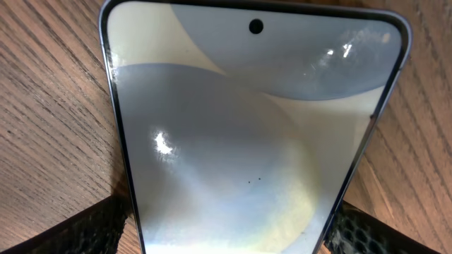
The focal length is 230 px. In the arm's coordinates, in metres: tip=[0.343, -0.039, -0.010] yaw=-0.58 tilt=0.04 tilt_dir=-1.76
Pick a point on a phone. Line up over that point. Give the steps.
Phone: at (251, 82)
Going straight down, the gripper lands at: (224, 208)
Error right in the image ≈ 0.007 m
Error up in the image ≈ 0.056 m
Image right, in the arm's axes = (cos(yaw), sin(yaw)) = (cos(-0.58), sin(-0.58)) = (0.836, -0.548)
Image up, in the arm's axes = (-sin(yaw), cos(yaw)) = (0.548, 0.836)
Move = error right × image right + error up × image up = 0.007 × (0.836, -0.548) + 0.056 × (0.548, 0.836) = (0.037, 0.043) m
Target = tip + move = (0.343, -0.039) + (0.037, 0.043) = (0.380, 0.004) m
Distance to move = √(0.037² + 0.043²) = 0.057 m
Lined up before moving (within 0.02 m)? 0.057 ≥ 0.02, so no
